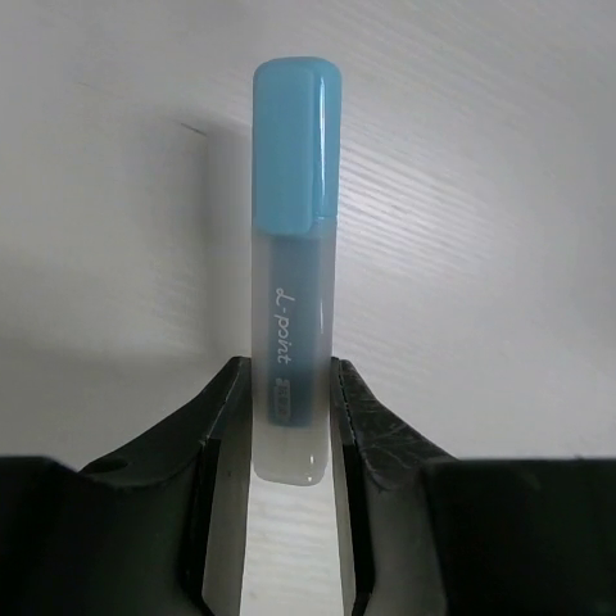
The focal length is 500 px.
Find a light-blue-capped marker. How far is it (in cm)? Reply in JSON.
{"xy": [297, 90], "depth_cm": 12.2}
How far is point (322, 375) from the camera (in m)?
0.141
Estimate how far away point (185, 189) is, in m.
0.171
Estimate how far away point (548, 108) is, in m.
0.208
